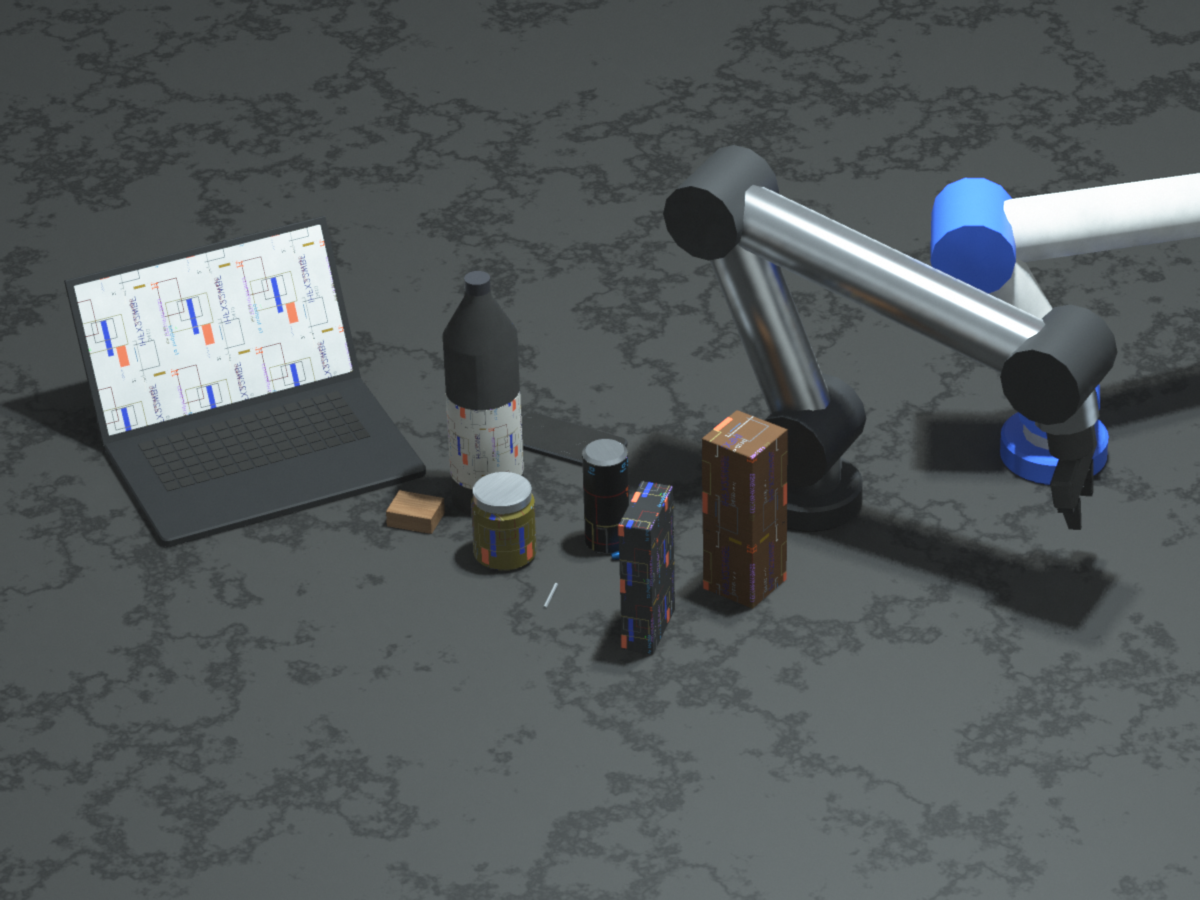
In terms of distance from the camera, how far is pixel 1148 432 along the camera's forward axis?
4593 millimetres

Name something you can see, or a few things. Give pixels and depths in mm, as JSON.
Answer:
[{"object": "laptop", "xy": [233, 383], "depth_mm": 4656}, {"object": "box", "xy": [744, 508], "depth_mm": 4244}]

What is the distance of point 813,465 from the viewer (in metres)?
4.384

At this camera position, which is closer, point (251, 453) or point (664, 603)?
point (664, 603)

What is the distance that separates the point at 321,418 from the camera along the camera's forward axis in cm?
463.8

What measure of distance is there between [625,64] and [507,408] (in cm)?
111.9

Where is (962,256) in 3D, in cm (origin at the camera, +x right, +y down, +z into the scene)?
(42.0, -22.4, 434.3)

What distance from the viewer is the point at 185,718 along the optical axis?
4.177m

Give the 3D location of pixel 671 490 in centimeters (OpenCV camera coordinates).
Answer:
(8.1, 4.6, 421.6)

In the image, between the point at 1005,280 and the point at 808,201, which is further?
the point at 808,201

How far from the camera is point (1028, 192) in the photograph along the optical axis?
506.9 centimetres

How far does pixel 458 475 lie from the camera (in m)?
4.461

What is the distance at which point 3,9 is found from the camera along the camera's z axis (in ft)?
18.291

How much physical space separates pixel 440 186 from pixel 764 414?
2.328 ft

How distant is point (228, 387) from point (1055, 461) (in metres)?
1.026

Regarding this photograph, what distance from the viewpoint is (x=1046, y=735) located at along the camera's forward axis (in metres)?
4.116

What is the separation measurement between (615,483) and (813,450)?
23.5 centimetres

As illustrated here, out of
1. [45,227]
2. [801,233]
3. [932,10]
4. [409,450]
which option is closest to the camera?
[801,233]
